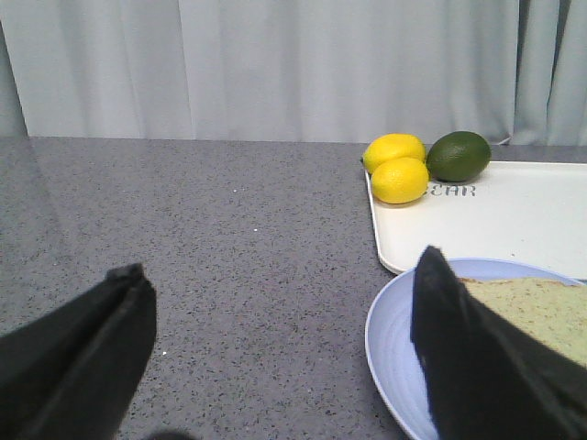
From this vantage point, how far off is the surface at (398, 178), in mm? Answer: 545 mm
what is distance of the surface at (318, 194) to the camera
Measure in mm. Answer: 602 mm
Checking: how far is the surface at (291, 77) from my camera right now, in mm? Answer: 717 mm
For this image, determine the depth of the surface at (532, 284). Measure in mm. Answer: 357 mm
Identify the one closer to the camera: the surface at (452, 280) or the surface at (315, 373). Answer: the surface at (452, 280)
